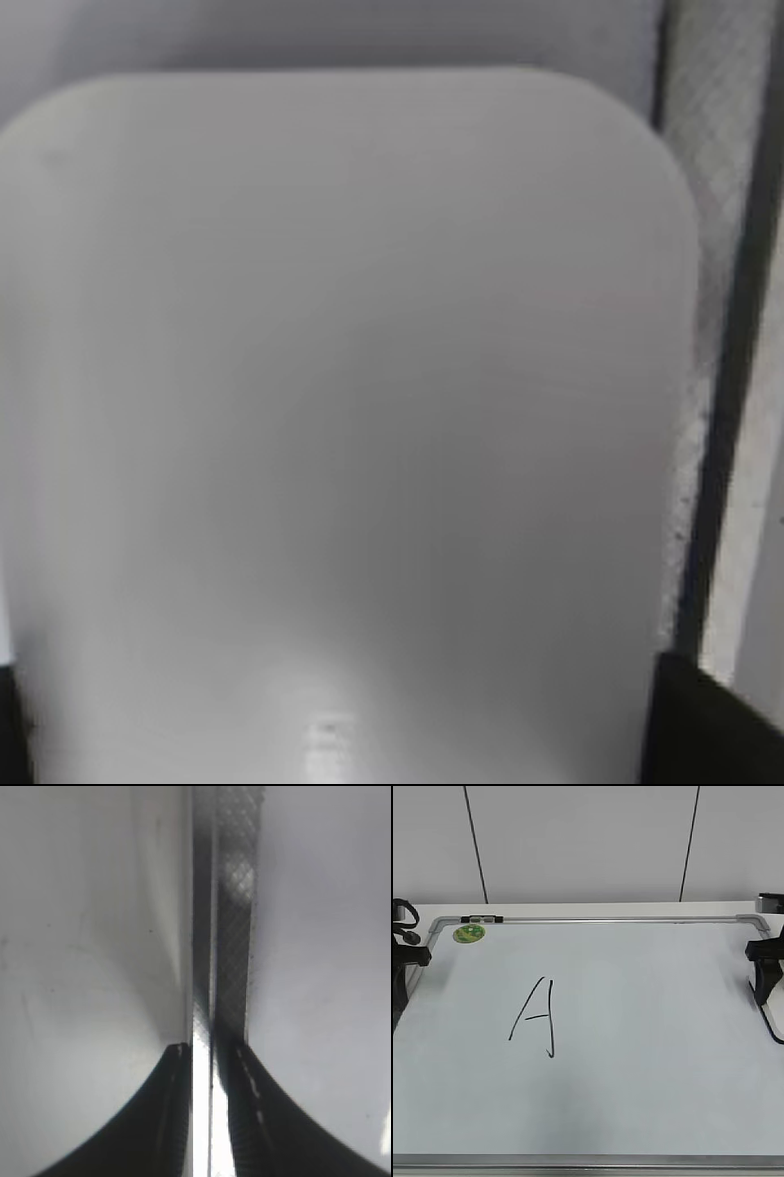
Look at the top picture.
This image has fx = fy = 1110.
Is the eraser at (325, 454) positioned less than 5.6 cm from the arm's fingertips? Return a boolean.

true

